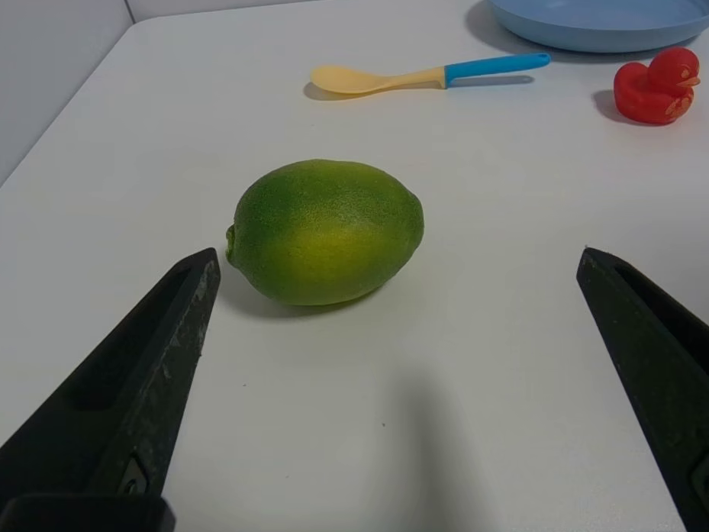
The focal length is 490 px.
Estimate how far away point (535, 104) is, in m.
0.346
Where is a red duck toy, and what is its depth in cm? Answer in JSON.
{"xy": [657, 86], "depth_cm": 30.3}
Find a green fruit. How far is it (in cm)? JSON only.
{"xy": [327, 230], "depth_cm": 19.0}
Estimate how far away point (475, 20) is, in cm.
46.6
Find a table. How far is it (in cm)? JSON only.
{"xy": [519, 363], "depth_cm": 20.2}
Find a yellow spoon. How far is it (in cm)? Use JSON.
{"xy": [420, 75], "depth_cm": 37.3}
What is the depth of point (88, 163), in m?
0.344
